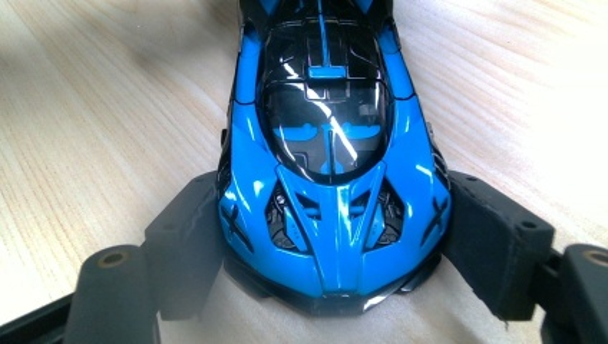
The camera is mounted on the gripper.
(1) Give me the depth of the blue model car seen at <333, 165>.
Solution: I'd say 7.8 centimeters.
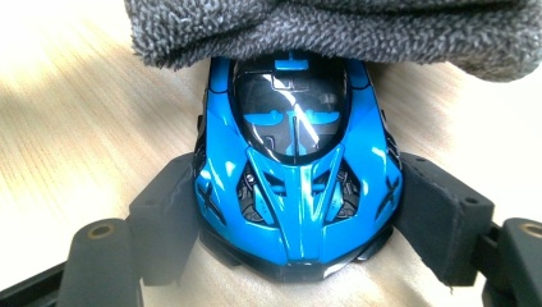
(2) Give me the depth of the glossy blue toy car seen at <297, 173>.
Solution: I'd say 7.5 centimeters.
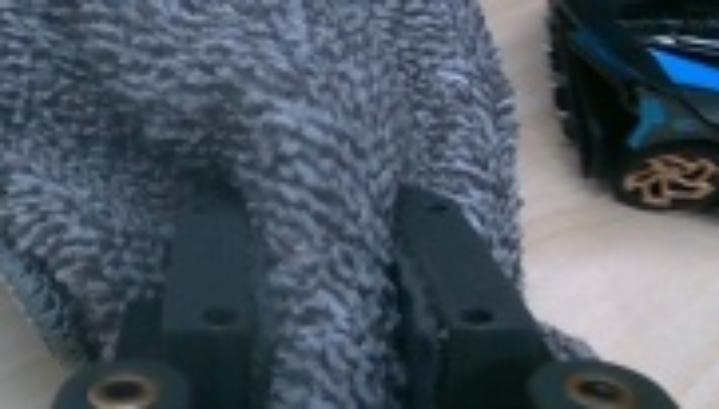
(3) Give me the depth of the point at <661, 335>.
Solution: I'd say 17.1 centimeters.
